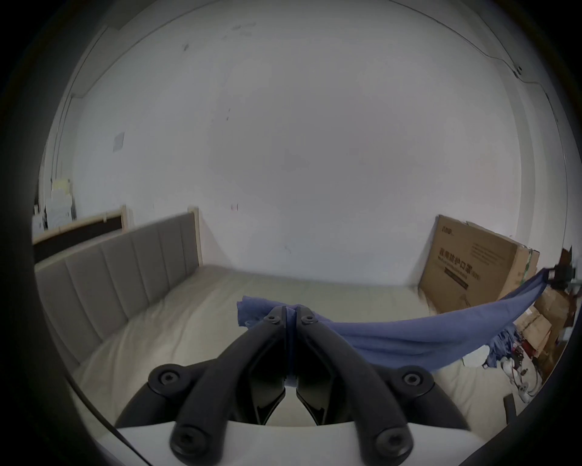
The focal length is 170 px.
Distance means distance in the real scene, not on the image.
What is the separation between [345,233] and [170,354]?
97.1 cm

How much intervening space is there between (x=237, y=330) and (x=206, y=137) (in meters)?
1.049

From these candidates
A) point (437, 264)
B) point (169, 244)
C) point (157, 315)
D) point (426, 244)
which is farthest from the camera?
point (426, 244)

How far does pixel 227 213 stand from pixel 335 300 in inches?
30.45

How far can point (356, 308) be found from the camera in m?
0.741

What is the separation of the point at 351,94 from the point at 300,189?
0.641 metres

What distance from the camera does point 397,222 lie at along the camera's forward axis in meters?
0.874

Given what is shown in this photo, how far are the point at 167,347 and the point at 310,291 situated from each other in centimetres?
71.7

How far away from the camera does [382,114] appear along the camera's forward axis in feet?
2.382

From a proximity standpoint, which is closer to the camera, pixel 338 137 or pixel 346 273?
pixel 338 137

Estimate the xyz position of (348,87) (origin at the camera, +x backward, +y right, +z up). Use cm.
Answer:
(-70.6, 32.4, 82.8)

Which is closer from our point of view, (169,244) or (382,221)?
(169,244)

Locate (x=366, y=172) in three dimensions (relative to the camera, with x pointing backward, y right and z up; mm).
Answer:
(-828, 404, 329)

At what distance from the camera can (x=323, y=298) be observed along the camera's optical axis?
32.34 inches

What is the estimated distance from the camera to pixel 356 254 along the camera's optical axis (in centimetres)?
94.8

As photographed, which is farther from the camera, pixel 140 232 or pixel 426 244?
pixel 426 244

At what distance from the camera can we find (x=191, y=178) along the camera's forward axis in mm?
939

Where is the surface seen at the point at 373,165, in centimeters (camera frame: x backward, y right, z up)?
(-81.4, 44.1, 36.5)

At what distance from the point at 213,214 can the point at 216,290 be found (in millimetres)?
460

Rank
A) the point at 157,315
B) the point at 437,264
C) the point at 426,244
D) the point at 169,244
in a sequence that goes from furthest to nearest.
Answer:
the point at 426,244
the point at 437,264
the point at 169,244
the point at 157,315

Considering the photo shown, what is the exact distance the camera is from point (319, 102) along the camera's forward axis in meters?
0.756

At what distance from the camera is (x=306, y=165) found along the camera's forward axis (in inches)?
33.73

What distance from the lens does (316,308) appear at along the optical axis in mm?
744
